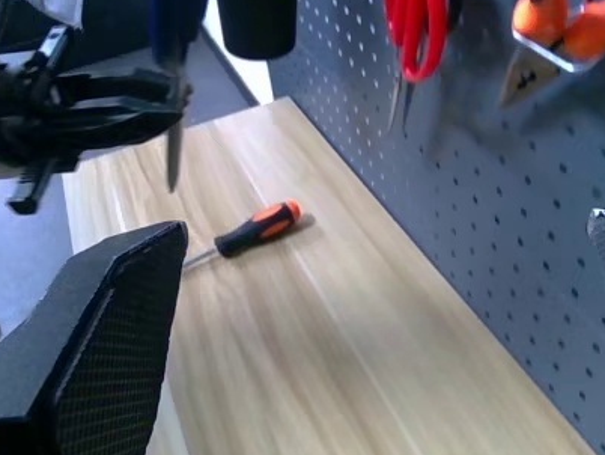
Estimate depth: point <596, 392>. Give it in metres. 0.347 metres
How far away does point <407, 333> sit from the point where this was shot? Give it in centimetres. 46.0 centimetres
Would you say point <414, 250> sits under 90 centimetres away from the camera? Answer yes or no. yes
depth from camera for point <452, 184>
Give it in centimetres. 42.5 centimetres
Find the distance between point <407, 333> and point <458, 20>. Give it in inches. 9.4 inches
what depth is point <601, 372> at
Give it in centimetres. 33.5 centimetres
